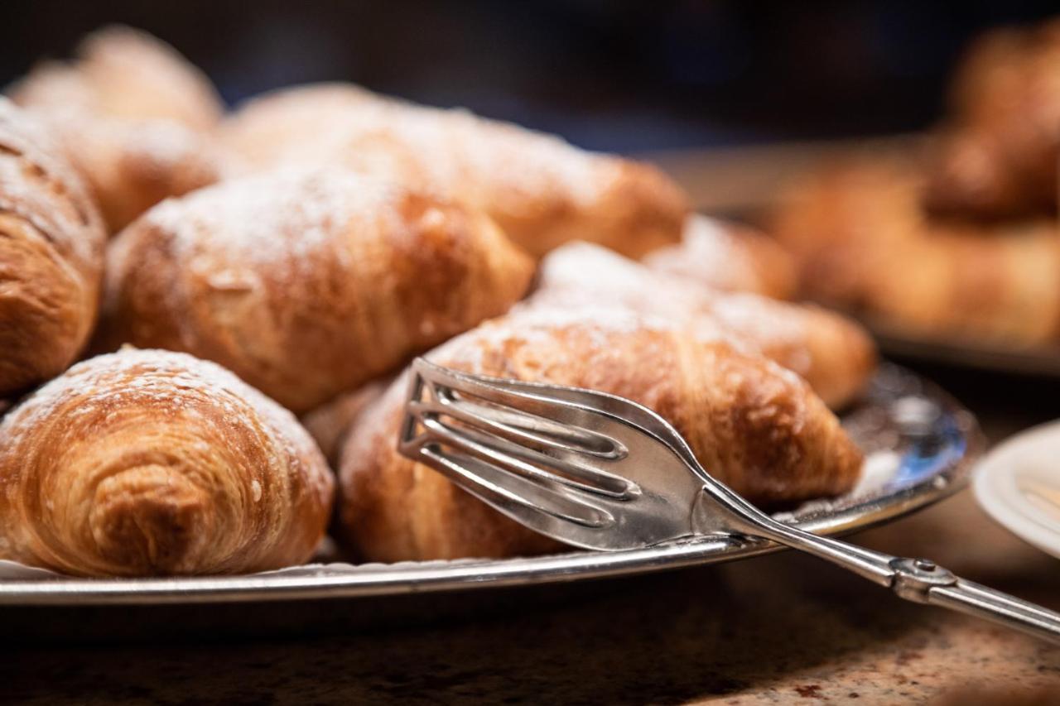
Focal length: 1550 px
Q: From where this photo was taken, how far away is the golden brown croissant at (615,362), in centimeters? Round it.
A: 34 centimeters
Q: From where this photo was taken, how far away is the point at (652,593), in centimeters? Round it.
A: 36 centimeters
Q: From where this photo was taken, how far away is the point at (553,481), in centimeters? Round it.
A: 32 centimeters
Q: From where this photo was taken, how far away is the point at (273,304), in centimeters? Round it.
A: 35 centimeters
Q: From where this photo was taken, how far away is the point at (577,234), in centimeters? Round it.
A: 44 centimeters
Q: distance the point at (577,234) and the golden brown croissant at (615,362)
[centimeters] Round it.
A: 11 centimeters
